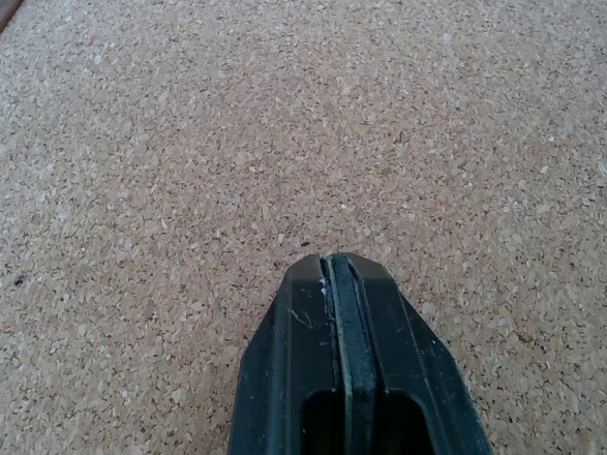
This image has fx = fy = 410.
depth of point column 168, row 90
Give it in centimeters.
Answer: 14
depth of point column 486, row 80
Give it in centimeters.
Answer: 14
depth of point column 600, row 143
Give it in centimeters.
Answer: 13
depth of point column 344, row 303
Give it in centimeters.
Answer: 7
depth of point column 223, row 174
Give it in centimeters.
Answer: 12
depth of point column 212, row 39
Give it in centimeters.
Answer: 15
